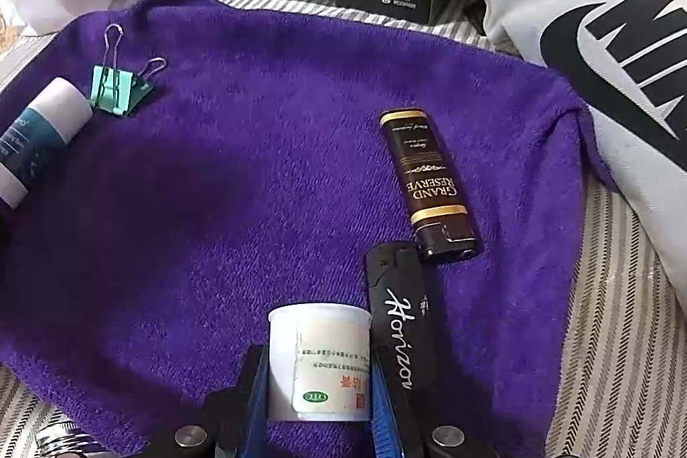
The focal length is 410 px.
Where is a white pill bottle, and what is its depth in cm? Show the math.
Pixel: (319, 360)
Opposite edges: (319, 303), (319, 421)
Apparent span = 421 - 303 = 118 px
True span ≈ 3.2 cm
Depth = focal length × true span / apparent span = 410 × 3.2 / 118 = 11.1 cm
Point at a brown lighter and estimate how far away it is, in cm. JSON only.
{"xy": [428, 186], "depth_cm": 16.2}
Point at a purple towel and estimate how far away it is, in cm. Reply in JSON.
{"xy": [244, 199], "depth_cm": 17.8}
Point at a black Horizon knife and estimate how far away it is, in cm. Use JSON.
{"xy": [401, 327], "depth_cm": 13.4}
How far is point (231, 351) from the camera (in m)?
0.147
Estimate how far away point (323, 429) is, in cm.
13.1
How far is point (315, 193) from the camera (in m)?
0.177
